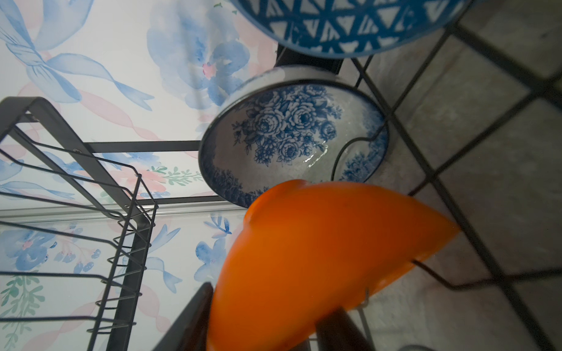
> Say the depth of the point at 148,60.
1) 12.9 cm
2) 27.1 cm
2
> What is the direct line distance between the point at 431,101 and the point at 452,68?
1.5 cm
> What distance is the point at 452,68 from the camera at?
1) 5.9 cm
2) 10.1 cm
2
> Please tell me the depth of the point at 447,280 as seen from the camera.
1) 6.4 cm
2) 10.9 cm
2
> Estimate the distance from the camera to the point at 281,260.
1) 6.9 cm
2) 9.7 cm
1
> What is the direct line distance between the point at 447,280 and the point at 229,188?
1) 29.4 cm
2) 13.8 cm
2
